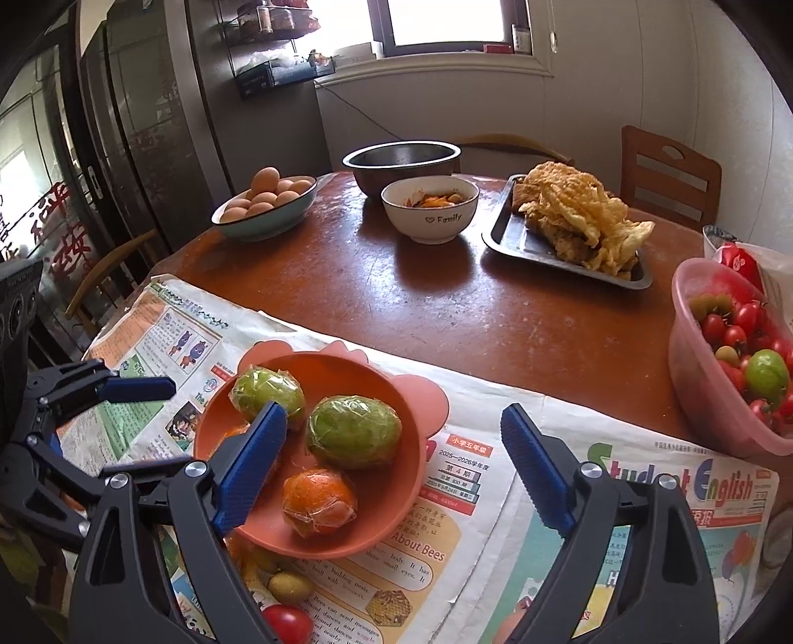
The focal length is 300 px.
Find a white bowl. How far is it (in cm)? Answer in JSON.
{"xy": [422, 224], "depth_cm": 31.0}
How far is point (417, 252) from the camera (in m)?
0.343
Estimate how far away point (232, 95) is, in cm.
61.1
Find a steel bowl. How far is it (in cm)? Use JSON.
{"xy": [422, 164], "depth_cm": 36.9}
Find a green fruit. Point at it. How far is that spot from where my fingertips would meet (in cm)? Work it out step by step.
Where the fingertips would meet: at (395, 411), depth ~ 12.9 cm
Green fruit: at (353, 432), depth ~ 15.4 cm
Forward = object depth - fingertip depth = 15.4 - 12.9 = 2.5 cm
Right of the fingertips ~ -2.2 cm
Down from the fingertips ~ 1.9 cm
Total distance = sqrt(forward**2 + right**2 + down**2) = sqrt(2.5**2 + (-2.2)**2 + 1.9**2) = 3.8 cm
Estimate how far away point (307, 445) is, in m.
0.158
